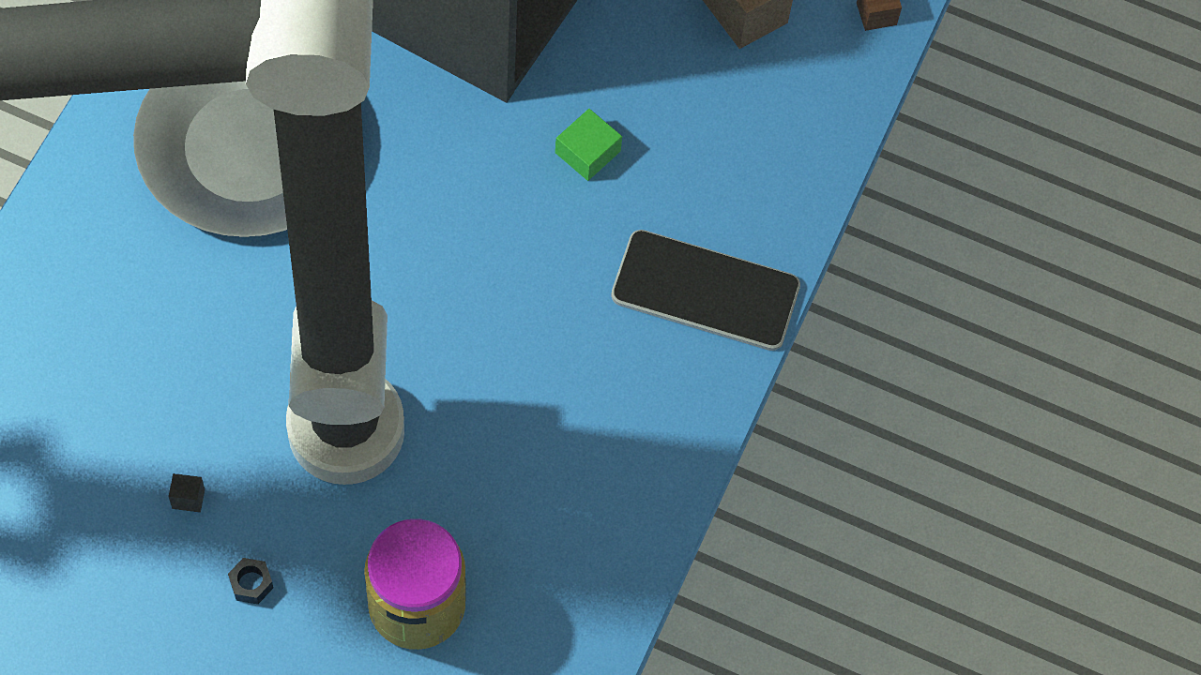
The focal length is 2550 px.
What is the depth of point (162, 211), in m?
2.247
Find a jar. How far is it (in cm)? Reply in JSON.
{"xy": [416, 584], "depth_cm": 200.2}
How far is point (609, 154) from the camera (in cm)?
227.3
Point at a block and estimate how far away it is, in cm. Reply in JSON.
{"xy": [588, 144], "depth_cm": 226.2}
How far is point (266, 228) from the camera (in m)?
2.223
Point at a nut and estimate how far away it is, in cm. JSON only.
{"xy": [245, 569], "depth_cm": 210.2}
